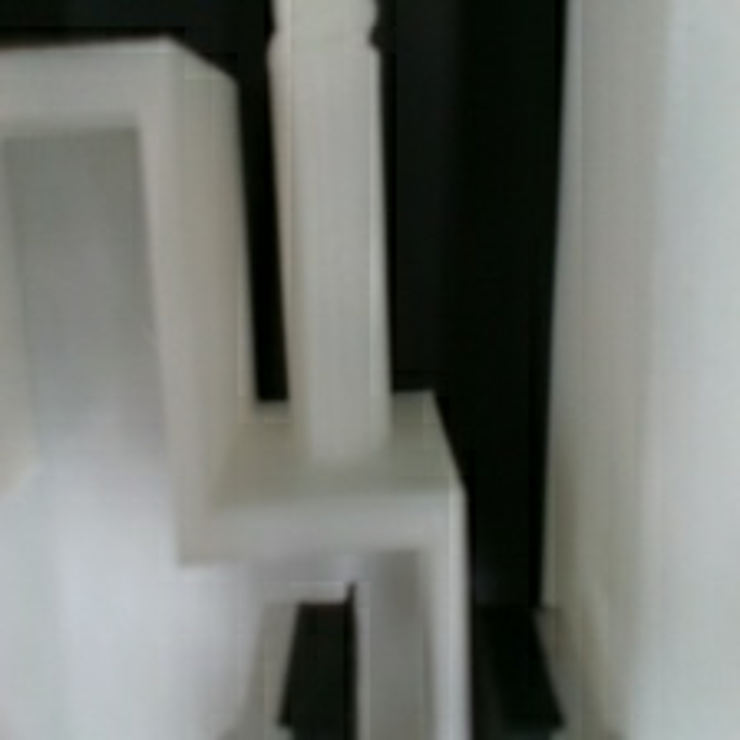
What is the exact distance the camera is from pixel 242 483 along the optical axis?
72 millimetres

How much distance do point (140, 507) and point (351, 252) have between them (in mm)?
50

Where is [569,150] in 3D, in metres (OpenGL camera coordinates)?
(0.032, 0.020, -0.085)

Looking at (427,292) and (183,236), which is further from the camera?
(427,292)

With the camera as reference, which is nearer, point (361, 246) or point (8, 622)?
point (361, 246)

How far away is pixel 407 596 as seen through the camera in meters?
0.10

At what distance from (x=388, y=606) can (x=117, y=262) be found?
0.06 metres

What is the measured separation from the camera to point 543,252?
90 millimetres

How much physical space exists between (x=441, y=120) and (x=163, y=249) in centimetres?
4.6

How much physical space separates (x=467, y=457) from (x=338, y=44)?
0.153ft

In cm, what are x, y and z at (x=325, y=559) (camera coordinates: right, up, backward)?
(-0.9, -2.0, -9.4)

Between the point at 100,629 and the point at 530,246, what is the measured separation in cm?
8.6

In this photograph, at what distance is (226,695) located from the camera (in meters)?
0.10

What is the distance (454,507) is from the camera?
6.9 centimetres

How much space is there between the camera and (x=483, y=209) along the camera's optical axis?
0.09m

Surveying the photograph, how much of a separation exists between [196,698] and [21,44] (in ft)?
0.23

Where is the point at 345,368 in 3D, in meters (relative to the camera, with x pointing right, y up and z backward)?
(-0.004, 0.000, -0.075)

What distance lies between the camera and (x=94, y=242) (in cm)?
8.7

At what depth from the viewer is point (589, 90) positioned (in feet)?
0.26

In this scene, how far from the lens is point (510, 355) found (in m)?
0.09

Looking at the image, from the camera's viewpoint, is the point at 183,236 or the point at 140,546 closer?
the point at 183,236
